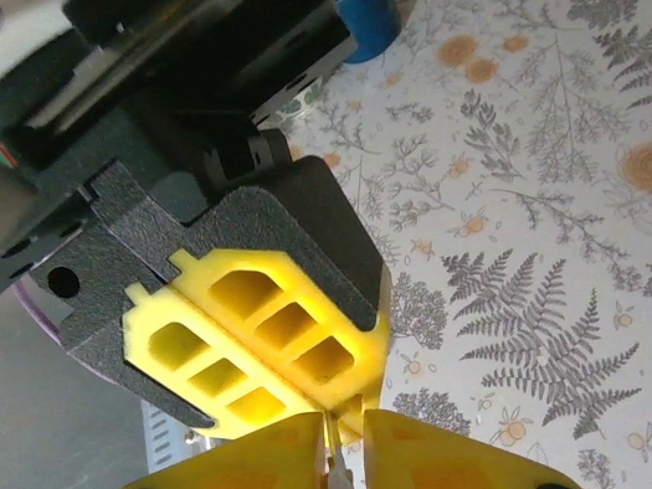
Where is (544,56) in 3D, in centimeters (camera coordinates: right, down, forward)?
(19.3, -16.6, 42.1)

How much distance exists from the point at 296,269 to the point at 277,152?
0.041 m

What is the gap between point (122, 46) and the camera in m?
0.078

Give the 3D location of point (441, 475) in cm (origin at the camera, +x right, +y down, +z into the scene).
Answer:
(1.7, 3.5, 7.2)

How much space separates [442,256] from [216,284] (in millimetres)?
320

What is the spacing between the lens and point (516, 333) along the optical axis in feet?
1.099

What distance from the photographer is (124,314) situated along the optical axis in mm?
89

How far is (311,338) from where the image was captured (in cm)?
9.5

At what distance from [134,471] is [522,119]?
46.2cm

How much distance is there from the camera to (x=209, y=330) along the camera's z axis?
0.298ft

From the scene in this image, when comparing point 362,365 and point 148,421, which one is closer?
point 362,365

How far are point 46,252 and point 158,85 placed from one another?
0.043m

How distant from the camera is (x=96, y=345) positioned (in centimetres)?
9.2

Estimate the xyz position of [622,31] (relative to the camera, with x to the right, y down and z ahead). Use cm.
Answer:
(24.7, -17.8, 39.5)

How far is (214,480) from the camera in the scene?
69 mm

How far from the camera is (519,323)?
33.6cm

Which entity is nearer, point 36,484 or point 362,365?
point 362,365

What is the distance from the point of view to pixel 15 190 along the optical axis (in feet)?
0.258

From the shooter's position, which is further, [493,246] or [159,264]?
[493,246]

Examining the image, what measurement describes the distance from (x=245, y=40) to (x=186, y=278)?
0.047 metres

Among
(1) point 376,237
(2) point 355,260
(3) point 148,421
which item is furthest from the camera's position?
(3) point 148,421

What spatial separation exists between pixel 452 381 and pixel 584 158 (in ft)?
0.649

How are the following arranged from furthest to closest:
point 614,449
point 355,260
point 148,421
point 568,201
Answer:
point 148,421, point 568,201, point 614,449, point 355,260
